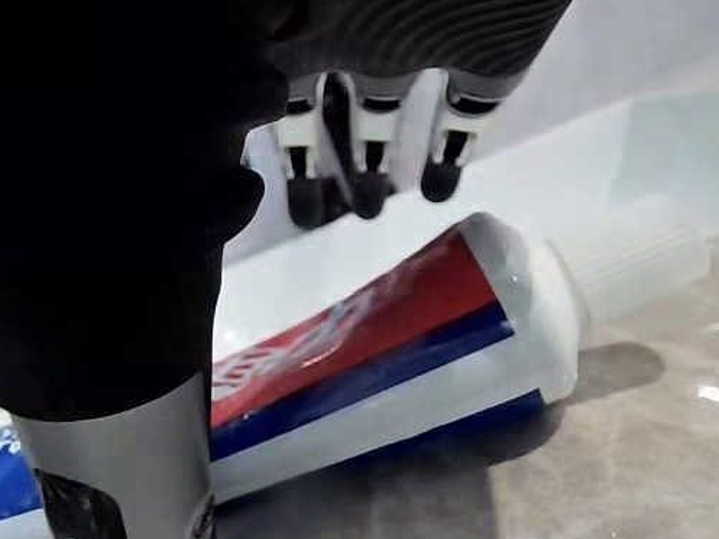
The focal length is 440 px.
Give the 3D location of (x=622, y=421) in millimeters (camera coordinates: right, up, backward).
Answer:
(56, -32, -93)

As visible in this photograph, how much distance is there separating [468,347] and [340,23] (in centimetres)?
6.3

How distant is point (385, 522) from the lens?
0.09 m

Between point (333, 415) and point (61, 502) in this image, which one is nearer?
point (61, 502)

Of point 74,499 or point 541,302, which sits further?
point 541,302

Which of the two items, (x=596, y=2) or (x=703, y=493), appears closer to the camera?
(x=703, y=493)

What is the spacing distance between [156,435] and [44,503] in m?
0.02

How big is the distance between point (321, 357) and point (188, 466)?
0.04 metres

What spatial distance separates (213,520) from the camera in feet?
0.27

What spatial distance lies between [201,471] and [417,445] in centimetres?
4.5

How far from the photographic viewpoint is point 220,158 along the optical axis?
0.06 metres

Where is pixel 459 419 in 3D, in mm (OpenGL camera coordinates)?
(21, -32, -94)

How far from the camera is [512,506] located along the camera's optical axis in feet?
0.31

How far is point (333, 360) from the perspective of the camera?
3.83 inches

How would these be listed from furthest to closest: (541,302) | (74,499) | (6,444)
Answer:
(6,444) > (541,302) > (74,499)

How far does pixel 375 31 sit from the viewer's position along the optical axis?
0.07 meters

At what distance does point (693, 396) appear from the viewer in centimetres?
9.4

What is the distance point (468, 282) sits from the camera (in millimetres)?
99

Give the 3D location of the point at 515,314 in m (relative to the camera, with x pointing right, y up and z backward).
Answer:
(0.032, -0.009, -0.089)

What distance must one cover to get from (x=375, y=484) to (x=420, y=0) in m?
0.10

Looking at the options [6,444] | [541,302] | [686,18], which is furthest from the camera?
[686,18]

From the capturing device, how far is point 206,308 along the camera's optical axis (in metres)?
0.07
